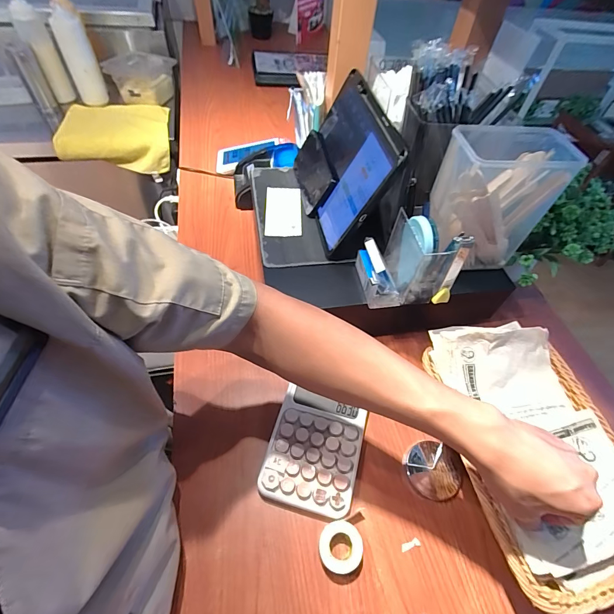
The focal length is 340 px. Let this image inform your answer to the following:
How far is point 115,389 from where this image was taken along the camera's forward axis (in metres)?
0.249

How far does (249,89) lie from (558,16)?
1.541 metres

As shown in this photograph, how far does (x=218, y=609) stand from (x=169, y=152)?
107.6 cm

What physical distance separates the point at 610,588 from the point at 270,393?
1.329 ft

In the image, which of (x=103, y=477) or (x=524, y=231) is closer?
(x=103, y=477)

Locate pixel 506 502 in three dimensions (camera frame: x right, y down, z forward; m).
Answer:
(0.171, 0.168, 0.277)

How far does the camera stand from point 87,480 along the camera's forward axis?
0.787 ft

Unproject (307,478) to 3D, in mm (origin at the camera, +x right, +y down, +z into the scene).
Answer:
(2, 201, 387)

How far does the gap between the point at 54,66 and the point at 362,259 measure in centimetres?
115.8

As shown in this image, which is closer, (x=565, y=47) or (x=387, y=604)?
(x=387, y=604)

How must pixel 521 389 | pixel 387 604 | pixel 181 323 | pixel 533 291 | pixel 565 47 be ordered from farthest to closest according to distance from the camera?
1. pixel 565 47
2. pixel 533 291
3. pixel 521 389
4. pixel 387 604
5. pixel 181 323

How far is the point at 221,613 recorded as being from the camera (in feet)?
1.074

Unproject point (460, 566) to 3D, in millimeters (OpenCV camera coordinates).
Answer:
(170, 289, 358)

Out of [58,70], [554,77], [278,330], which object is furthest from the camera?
[554,77]

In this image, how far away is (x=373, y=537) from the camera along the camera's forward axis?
372mm

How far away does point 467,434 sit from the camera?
0.272 m

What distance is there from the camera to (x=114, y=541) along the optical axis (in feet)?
0.795

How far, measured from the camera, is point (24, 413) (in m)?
0.192

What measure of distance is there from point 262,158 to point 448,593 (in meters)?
0.771

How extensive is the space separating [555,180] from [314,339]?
359 millimetres

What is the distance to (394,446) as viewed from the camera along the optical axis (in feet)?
1.415

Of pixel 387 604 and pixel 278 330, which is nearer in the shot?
pixel 278 330

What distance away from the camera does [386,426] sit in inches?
17.44
